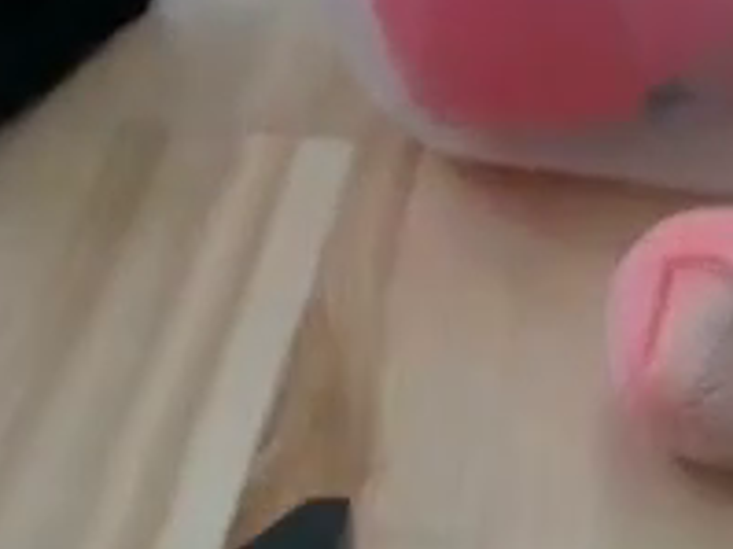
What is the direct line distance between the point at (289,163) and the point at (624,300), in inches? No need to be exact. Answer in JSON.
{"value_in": 3}
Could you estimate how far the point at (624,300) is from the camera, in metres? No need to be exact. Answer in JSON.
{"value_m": 0.14}
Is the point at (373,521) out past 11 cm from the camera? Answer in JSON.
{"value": true}
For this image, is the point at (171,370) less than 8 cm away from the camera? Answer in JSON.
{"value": false}
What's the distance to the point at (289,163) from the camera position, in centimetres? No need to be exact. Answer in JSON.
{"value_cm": 19}
